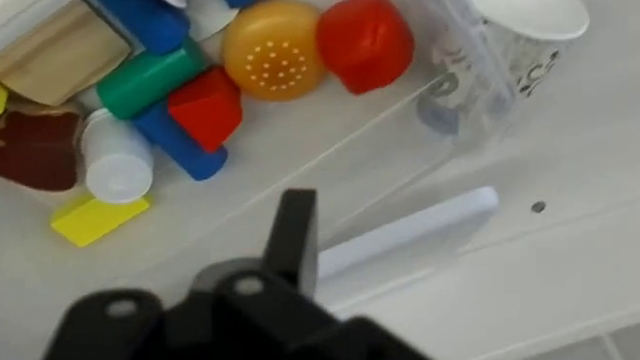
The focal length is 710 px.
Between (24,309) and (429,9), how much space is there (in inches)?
14.61

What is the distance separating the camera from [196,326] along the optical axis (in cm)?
11.6

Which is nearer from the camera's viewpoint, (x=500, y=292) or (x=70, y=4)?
(x=70, y=4)

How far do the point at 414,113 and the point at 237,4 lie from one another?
0.16m

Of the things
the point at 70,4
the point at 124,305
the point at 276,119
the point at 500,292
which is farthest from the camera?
the point at 500,292

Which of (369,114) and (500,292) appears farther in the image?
(500,292)

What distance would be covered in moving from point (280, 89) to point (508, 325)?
28.4 cm

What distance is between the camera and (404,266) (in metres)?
0.60

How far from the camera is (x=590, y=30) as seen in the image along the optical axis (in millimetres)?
494

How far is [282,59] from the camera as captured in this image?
42.8 cm

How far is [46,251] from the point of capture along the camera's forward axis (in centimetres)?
52.2

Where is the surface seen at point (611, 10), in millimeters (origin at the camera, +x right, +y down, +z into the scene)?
(207, -121, 485)

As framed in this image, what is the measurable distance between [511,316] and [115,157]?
0.34m

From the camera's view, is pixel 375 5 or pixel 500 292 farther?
pixel 500 292

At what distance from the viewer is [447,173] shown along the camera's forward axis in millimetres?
557

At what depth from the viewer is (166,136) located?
44.6 cm

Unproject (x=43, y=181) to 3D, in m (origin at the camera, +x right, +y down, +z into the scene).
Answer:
(-0.175, 0.000, 0.465)

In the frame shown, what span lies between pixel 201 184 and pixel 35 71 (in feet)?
0.45

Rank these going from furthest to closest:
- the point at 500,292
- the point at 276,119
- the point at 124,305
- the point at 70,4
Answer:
the point at 500,292
the point at 276,119
the point at 70,4
the point at 124,305

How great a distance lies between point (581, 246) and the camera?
0.62m

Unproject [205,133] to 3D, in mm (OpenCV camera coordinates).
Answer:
(-70, -29, 440)

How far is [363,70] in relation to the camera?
1.383 ft
